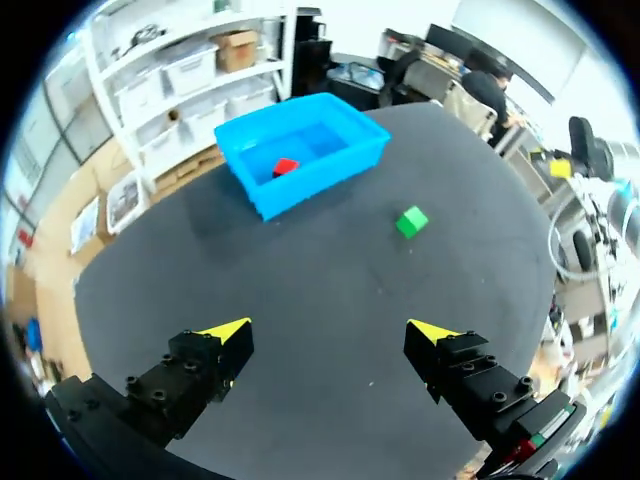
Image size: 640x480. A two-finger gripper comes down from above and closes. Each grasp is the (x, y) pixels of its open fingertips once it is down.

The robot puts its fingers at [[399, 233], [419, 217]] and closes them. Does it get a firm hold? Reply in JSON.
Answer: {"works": true}

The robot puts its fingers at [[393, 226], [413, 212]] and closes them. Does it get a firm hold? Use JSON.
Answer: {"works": true}

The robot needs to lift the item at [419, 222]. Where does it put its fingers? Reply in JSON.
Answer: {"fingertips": [[390, 209], [431, 233]]}

